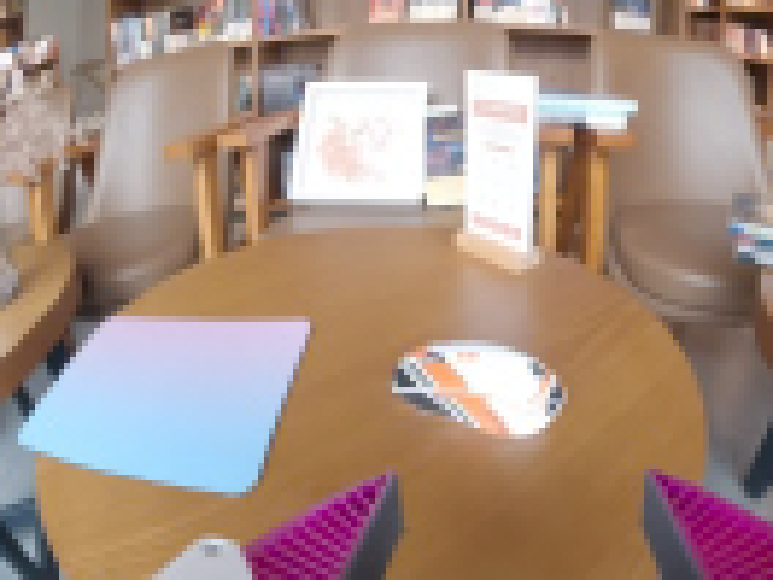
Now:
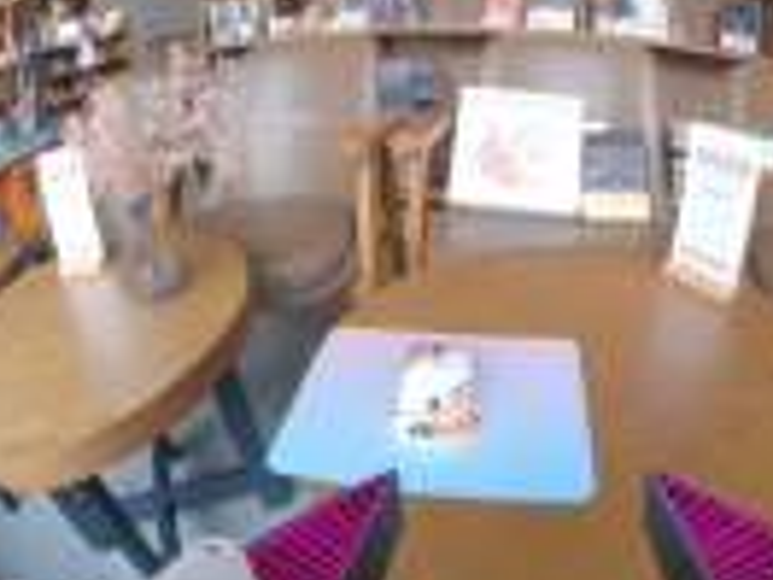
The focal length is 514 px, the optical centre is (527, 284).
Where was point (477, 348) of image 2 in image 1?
[219, 332]
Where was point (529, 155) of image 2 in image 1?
[373, 145]
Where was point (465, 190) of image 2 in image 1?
[308, 186]
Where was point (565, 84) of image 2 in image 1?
[412, 71]
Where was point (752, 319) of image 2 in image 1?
[544, 290]
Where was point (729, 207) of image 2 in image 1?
[511, 162]
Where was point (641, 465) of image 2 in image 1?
[323, 460]
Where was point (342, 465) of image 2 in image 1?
[65, 442]
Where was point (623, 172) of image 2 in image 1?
hidden
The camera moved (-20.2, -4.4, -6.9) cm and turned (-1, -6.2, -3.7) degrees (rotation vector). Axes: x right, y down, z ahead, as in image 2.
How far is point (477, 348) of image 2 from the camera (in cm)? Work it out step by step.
Match in image 1: (219, 332)
Lens distortion: too large to triangulate
Depth by eye ≈ 52.1 cm
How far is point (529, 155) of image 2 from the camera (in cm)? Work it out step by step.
Match in image 1: (373, 145)
Lens distortion: too large to triangulate
Depth by eye ≈ 114.4 cm
